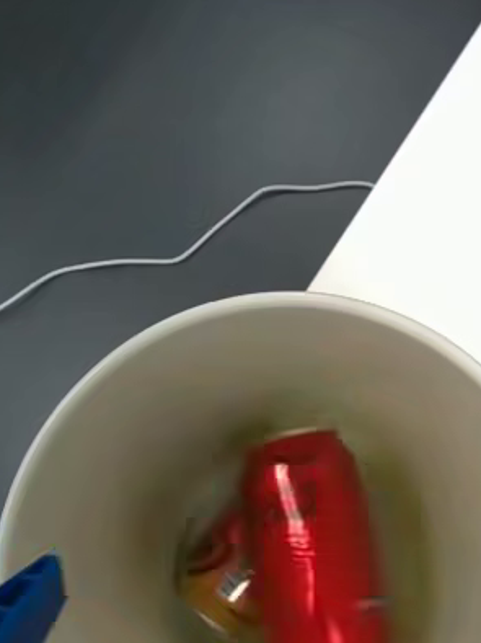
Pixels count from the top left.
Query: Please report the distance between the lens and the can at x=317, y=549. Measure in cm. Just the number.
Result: 33.0
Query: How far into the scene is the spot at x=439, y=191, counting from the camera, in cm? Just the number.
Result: 50.1
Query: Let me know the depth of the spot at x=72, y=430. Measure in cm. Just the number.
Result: 25.1
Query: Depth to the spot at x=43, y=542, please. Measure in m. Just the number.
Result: 0.247
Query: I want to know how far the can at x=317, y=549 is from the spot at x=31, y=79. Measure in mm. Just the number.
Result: 1521
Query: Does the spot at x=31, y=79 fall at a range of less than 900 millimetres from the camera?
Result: No.
